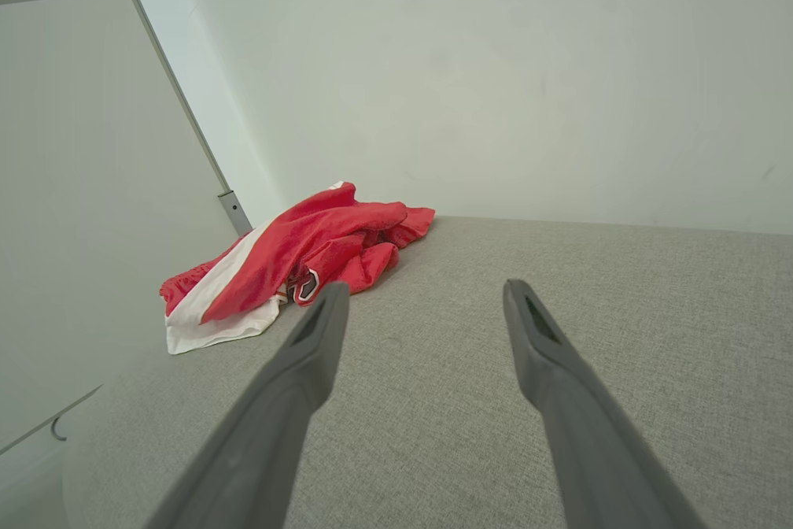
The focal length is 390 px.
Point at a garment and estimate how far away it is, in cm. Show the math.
Pixel: (332, 242)
Endpoints: (167, 328), (408, 207)
Apparent span = √((408 − 167)² + (328 − 207)²) = 270 px
True span ≈ 27.4 cm
Depth = focal length × true span / apparent span = 390 × 27.4 / 270 = 39.6 cm
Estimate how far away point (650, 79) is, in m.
0.457
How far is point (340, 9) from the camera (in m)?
0.691
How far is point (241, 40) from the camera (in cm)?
90.1
